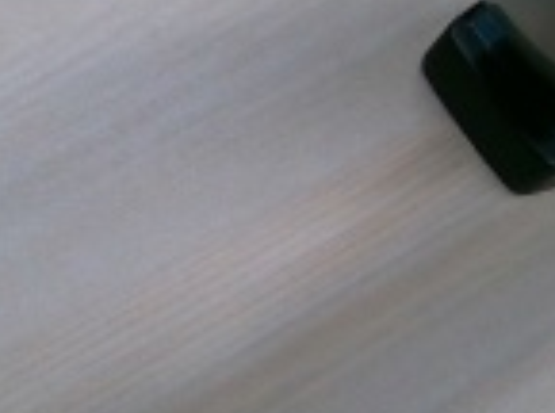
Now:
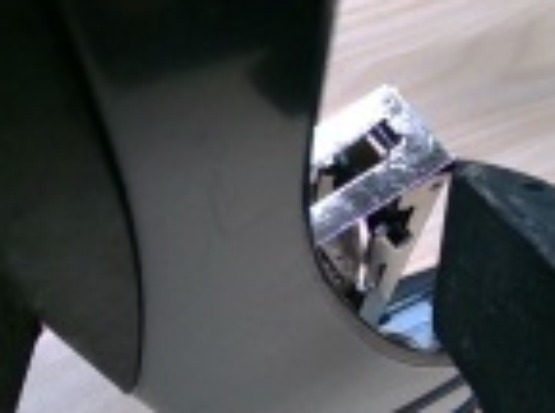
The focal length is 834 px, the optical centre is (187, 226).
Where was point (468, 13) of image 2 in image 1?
out of view
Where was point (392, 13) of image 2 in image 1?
out of view
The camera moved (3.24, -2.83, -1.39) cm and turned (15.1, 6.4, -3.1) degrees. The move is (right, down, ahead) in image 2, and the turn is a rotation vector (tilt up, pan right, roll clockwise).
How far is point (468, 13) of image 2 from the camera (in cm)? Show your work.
In image 1: out of view, so can't triangulate
Depth ≈ 38.5 cm
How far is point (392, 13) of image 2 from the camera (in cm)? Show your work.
In image 1: out of view, so can't triangulate
Depth ≈ 37.0 cm
